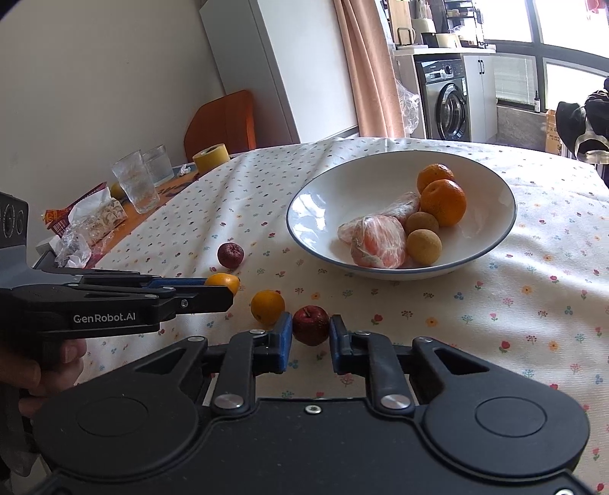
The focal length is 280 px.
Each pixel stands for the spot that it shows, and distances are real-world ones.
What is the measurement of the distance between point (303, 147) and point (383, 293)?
438mm

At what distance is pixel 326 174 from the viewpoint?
0.313m

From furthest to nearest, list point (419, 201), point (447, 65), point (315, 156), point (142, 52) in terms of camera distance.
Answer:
point (447, 65) → point (142, 52) → point (315, 156) → point (419, 201)

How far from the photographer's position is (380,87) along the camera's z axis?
1.107 metres

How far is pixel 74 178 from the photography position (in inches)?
37.13

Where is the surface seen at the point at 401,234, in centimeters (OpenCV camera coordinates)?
(6.6, -1.3, 20.5)

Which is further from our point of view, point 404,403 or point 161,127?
point 161,127

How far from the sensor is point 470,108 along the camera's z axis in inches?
66.22

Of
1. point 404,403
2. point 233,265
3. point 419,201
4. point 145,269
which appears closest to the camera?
point 404,403

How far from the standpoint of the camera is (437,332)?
16.5 centimetres

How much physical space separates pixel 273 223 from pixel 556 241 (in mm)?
302

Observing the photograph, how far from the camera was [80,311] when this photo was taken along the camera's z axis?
0.310 ft

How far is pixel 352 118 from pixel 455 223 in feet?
3.618

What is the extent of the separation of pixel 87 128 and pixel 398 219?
1415 mm

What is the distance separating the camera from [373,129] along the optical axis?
1.202m

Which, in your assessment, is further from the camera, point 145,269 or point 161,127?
point 161,127

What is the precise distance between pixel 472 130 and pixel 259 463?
2.343 m

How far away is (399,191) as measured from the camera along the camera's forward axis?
0.982ft

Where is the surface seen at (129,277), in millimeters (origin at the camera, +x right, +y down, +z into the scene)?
(-143, 20, 187)

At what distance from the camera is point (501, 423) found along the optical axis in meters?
0.041

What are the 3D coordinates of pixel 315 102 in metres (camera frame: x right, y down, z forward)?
(0.011, -0.597, 1.031)

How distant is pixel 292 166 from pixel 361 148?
0.126 metres

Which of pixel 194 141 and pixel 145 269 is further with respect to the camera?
pixel 194 141
